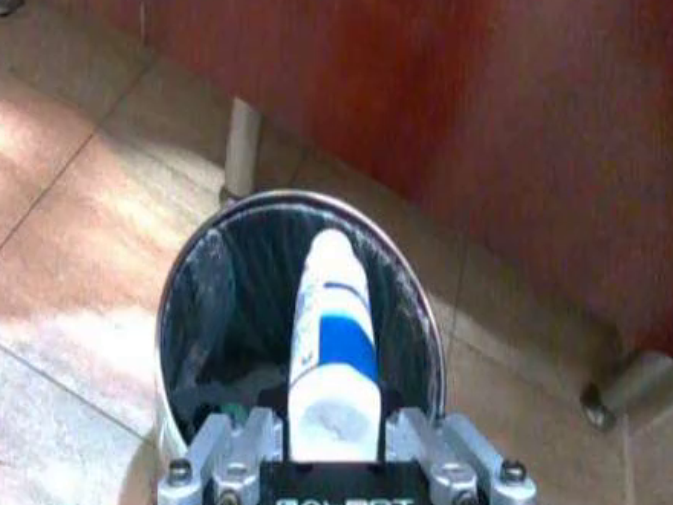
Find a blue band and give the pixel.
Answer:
[329, 323]

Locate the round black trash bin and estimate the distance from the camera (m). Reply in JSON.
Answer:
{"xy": [185, 294], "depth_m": 0.405}

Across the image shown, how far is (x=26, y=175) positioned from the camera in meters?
0.651

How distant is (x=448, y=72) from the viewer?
0.482m

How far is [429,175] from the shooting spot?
1.794 feet

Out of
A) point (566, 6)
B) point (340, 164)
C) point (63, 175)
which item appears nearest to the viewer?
point (566, 6)

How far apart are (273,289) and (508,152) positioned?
0.255 m

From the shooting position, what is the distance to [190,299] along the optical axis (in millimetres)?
417

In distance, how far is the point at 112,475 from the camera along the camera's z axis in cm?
51.6

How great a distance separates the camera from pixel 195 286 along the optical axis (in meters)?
0.415

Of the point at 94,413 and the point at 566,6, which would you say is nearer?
the point at 566,6

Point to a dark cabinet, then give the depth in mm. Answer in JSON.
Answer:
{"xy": [499, 98], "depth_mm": 481}

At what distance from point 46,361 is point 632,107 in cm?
62.9

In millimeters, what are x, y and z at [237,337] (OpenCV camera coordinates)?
(-101, 64, 498)

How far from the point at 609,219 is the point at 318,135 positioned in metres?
0.306

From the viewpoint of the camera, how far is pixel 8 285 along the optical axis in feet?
1.886

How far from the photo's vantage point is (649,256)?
1.715 feet

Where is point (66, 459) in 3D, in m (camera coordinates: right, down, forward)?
(-0.288, 0.165, 0.510)

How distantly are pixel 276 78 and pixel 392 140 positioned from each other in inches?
5.37

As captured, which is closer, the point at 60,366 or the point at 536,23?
the point at 536,23
